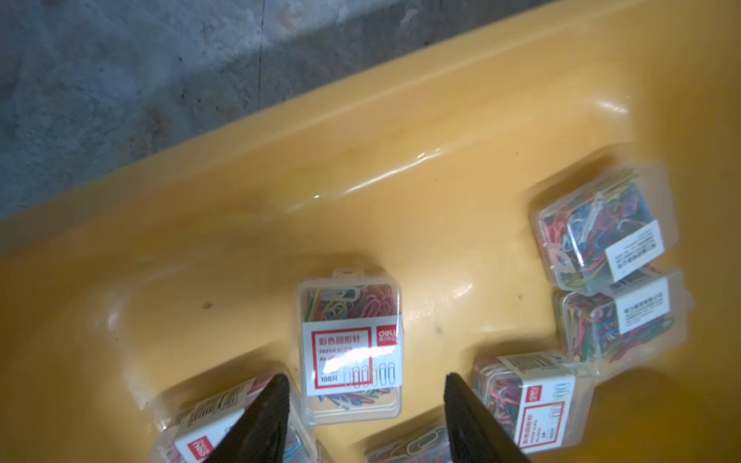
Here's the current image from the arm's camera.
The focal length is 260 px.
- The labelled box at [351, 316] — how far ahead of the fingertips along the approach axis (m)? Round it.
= 0.03
